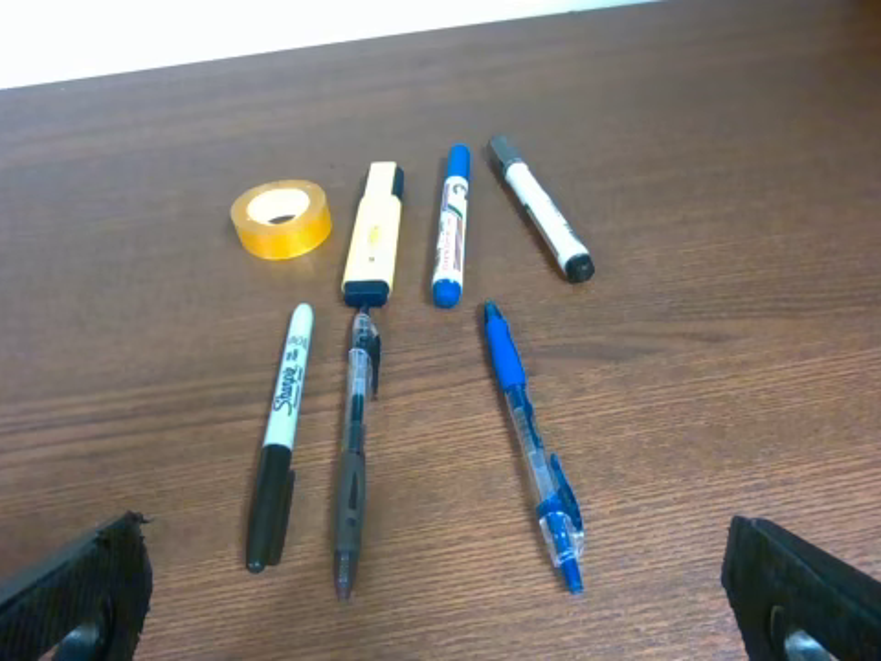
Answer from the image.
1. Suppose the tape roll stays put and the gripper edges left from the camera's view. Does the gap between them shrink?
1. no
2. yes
2
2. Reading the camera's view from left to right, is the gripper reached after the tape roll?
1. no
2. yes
2
